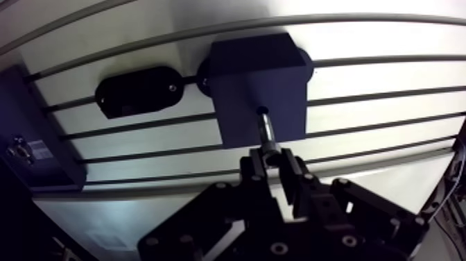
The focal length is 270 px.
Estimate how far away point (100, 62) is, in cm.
25.5
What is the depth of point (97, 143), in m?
0.333
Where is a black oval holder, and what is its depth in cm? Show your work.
Position in the image: (139, 91)
Edges: (135, 70), (145, 112)
Size in the image = √((145 - 135)² + (112 - 70)²) = 43 px
Real size ≈ 4.6 cm
Depth = focal length · real size / size in the image = 270 · 4.6 / 43 = 28.9 cm
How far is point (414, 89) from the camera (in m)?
0.270
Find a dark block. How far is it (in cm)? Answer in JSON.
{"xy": [260, 77], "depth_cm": 19.1}
